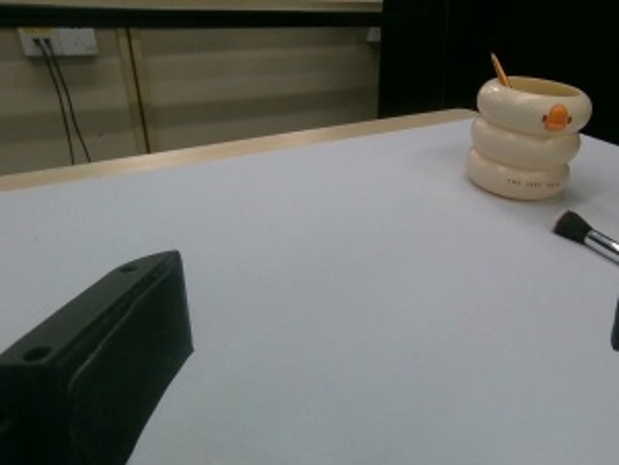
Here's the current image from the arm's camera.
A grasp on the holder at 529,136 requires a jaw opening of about 3.8 inches.
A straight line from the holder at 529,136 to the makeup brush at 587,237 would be 4.0 inches long.
